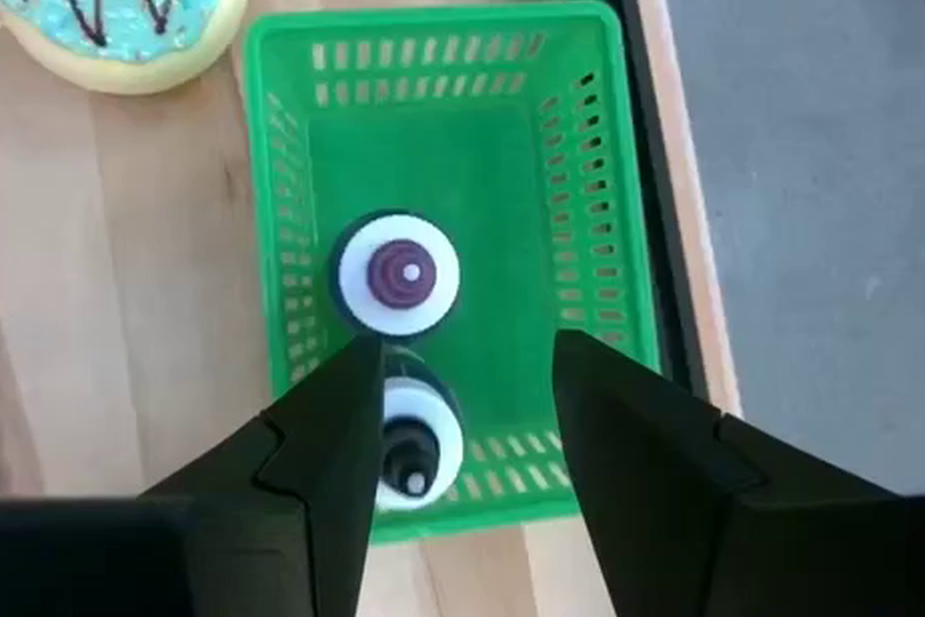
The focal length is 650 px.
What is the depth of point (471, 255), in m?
0.24
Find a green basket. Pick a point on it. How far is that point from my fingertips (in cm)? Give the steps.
Where the fingertips would meet: pixel (484, 364), depth ≈ 10.9 cm
Green basket: pixel (435, 111), depth ≈ 24.4 cm
Forward = object depth - fingertip depth = 24.4 - 10.9 = 13.5 cm
Right of the fingertips ≈ -0.5 cm
Down from the fingertips ≈ -7.2 cm
Straight-line distance = sqrt(forward^2 + right^2 + down^2) = sqrt(13.5^2 + (-0.5)^2 + (-7.2)^2) = 15.3 cm
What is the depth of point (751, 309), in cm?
112.9
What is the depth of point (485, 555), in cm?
23.8
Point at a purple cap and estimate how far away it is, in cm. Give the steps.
Location: (399, 269)
Opposite edges: (402, 241), (402, 309)
Apparent size = 309 - 241 = 68 px
Actual size ≈ 1.5 cm
Distance = focal length * actual size / apparent size = 650 * 1.5 / 68 = 14.3 cm
